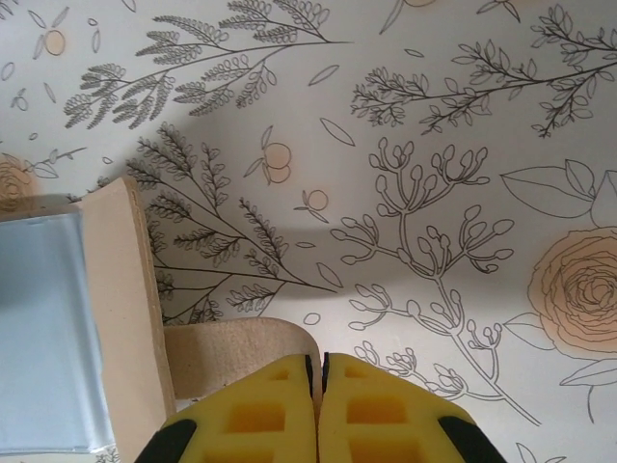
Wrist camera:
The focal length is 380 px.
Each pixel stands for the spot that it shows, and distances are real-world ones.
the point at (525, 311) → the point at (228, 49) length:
13 centimetres
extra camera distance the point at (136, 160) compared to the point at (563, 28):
4 centimetres
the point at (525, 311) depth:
12 centimetres
